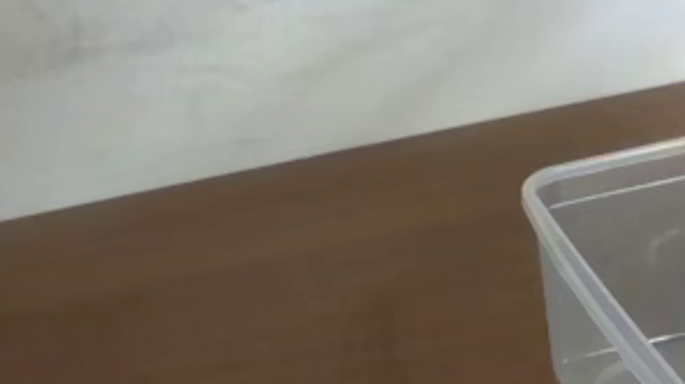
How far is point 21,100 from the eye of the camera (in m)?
0.580

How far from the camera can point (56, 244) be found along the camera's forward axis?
0.563m

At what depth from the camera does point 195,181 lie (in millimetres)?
620

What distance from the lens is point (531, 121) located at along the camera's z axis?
60.7 centimetres

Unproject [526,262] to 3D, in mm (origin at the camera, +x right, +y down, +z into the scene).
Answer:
(105, 41, 434)

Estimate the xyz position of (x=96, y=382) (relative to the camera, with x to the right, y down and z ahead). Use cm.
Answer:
(-13.6, 10.5, 39.9)

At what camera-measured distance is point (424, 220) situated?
1.626ft

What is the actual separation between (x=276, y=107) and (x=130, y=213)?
5.59 inches

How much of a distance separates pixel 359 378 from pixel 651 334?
14.0 centimetres

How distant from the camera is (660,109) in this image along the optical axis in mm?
587

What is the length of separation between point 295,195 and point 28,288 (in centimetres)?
20.0

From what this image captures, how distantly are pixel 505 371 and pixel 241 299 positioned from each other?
0.555 ft

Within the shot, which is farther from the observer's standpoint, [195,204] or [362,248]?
[195,204]

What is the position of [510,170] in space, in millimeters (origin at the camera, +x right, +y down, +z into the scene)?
(117, -14, 539)

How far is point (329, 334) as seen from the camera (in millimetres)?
404

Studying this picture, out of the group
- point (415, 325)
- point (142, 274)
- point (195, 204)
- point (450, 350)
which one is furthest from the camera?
point (195, 204)

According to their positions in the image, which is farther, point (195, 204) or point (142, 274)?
point (195, 204)

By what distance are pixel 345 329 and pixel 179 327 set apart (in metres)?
0.102

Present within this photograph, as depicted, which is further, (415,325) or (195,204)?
(195,204)

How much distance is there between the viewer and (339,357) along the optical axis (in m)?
0.384

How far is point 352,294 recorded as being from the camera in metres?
0.435

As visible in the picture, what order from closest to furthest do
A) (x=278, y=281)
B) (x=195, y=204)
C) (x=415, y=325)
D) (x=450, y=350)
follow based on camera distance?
1. (x=450, y=350)
2. (x=415, y=325)
3. (x=278, y=281)
4. (x=195, y=204)

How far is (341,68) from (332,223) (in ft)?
0.468
